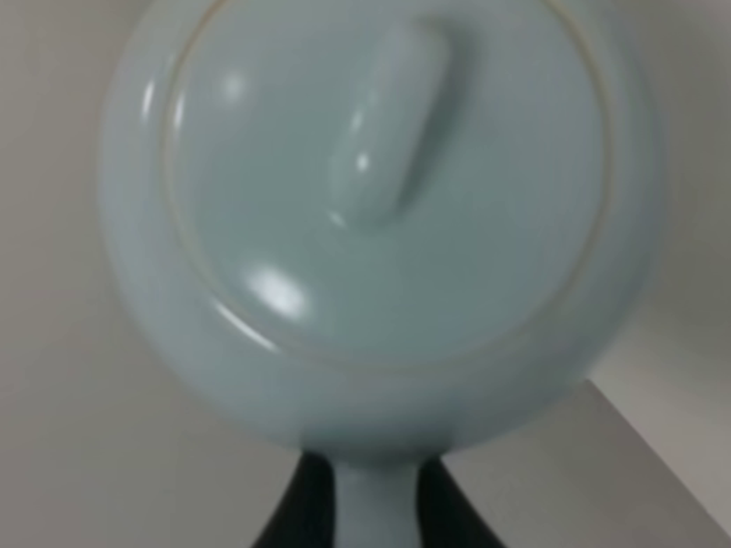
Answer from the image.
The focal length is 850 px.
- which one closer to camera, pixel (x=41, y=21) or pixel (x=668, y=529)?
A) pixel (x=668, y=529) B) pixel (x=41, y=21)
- A) pixel (x=668, y=529)
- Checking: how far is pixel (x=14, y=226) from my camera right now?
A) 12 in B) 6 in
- A) 12 in
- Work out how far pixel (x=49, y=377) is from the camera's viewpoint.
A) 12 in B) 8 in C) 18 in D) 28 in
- A) 12 in
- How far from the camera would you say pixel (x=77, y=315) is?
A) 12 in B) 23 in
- A) 12 in
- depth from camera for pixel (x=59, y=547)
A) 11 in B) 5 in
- A) 11 in
